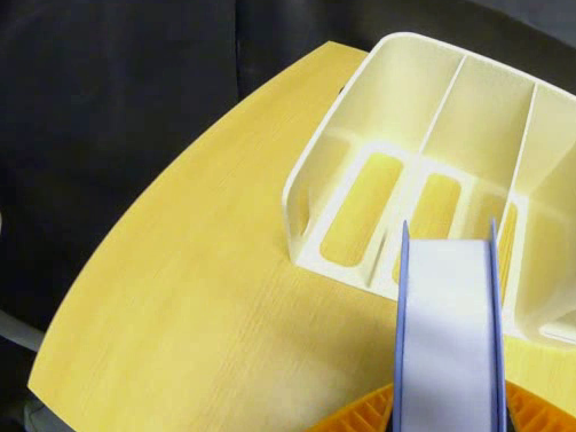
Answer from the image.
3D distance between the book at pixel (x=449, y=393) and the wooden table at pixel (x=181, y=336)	31.7 cm
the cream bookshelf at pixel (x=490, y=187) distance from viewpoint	41.7 cm
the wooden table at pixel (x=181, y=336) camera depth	35.8 cm
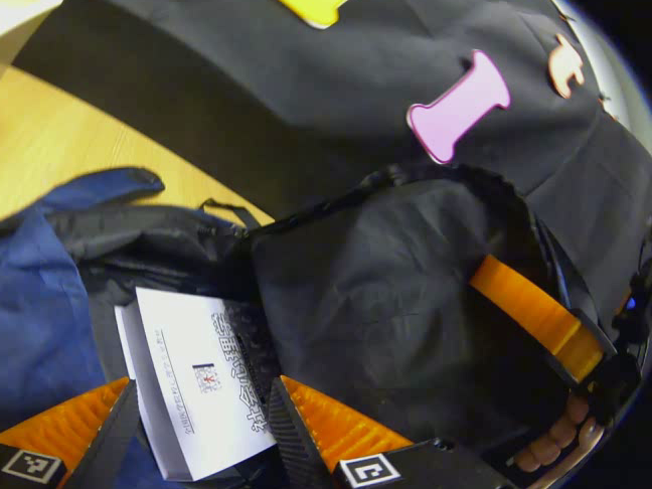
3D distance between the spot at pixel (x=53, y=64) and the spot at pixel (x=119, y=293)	40.5 cm
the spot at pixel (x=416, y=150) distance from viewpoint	60.5 cm
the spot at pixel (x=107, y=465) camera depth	6.0 cm
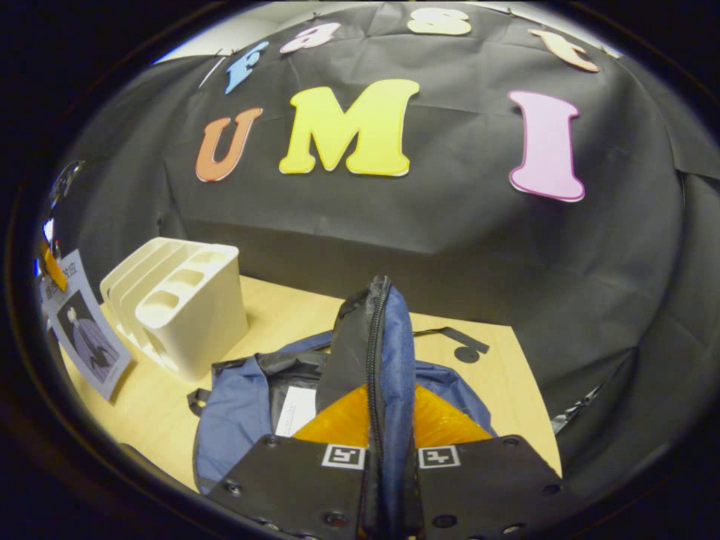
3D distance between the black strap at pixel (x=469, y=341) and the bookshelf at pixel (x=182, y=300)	52.2 cm
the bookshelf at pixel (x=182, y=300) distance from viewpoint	27.1 cm
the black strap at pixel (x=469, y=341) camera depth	45.5 cm
